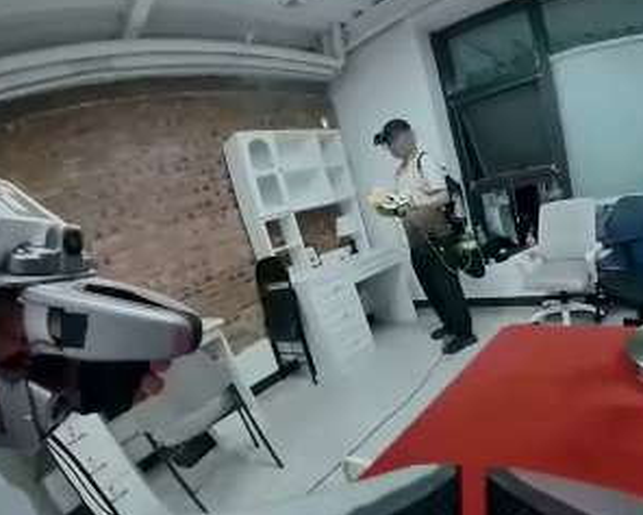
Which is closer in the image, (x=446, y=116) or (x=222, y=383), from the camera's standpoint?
(x=222, y=383)

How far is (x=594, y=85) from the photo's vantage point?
177.9 cm

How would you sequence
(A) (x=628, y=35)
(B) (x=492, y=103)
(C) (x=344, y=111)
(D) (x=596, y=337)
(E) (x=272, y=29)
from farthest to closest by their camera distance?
(C) (x=344, y=111) > (E) (x=272, y=29) > (B) (x=492, y=103) > (A) (x=628, y=35) > (D) (x=596, y=337)

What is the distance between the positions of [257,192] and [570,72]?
2521 millimetres

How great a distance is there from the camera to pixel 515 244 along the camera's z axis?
8.480 ft

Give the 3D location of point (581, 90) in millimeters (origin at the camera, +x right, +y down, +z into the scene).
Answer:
(1783, -1391, 1863)

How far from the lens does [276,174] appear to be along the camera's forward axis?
8.813ft

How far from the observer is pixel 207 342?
6.862ft

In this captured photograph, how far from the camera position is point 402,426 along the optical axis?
1500 millimetres

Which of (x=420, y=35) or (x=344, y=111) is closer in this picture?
(x=420, y=35)

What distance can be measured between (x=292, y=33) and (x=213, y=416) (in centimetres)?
309.7

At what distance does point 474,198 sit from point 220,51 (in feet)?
7.697

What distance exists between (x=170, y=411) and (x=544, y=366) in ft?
4.764

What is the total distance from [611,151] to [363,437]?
2.615 metres

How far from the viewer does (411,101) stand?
2.707m

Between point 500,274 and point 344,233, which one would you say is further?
point 344,233

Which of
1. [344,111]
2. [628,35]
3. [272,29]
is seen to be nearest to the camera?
[628,35]

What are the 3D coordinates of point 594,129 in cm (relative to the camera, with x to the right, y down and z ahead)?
(190.0, -108.4, 184.3)

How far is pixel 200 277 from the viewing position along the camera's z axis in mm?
2589

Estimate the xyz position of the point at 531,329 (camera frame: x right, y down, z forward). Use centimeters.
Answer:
(35.1, 12.0, 47.4)

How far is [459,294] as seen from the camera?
6.903ft

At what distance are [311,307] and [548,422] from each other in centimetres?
213.0

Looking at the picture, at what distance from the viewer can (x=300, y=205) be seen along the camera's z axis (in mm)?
2811
